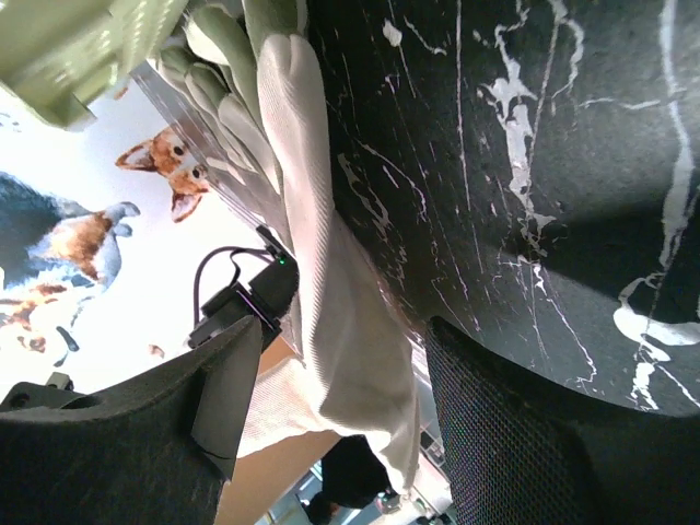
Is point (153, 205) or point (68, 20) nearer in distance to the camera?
point (68, 20)

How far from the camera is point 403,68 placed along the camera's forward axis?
0.380 feet

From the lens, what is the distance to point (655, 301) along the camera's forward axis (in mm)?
102

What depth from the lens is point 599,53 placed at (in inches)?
2.81

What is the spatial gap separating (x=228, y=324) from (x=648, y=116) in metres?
0.464

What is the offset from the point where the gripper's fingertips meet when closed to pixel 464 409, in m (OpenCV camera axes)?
(0.029, 0.014, -0.049)

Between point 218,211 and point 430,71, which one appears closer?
point 430,71

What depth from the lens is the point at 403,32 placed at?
10.6 cm

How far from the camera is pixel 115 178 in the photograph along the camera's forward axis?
0.679m

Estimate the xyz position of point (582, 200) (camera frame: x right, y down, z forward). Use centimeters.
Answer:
(5.3, -1.5, 9.8)

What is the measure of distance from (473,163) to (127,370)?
867 mm

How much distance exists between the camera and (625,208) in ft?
0.296

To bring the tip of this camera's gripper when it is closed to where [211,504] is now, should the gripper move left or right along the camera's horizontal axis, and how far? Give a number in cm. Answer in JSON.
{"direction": "left", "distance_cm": 2.9}

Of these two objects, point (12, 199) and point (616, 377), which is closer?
point (616, 377)

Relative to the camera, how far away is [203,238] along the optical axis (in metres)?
0.805

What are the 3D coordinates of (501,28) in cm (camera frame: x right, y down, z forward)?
(2.9, -4.7, 8.3)

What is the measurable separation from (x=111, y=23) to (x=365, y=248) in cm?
17.6

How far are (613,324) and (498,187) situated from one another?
52 mm

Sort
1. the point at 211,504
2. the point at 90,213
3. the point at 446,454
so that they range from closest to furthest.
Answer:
the point at 211,504 < the point at 446,454 < the point at 90,213

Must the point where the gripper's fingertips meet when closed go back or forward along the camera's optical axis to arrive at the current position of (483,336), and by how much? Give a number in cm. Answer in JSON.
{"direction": "forward", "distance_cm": 6.5}

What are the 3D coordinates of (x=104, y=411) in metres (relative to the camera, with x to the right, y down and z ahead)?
(-0.037, 0.022, 0.064)

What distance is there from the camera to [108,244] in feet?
2.331

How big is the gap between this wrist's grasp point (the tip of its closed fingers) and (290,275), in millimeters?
386

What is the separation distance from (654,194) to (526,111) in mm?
30

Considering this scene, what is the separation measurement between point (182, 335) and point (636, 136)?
0.888 metres

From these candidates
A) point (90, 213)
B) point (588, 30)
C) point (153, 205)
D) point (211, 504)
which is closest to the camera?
point (588, 30)

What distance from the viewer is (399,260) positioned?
234mm
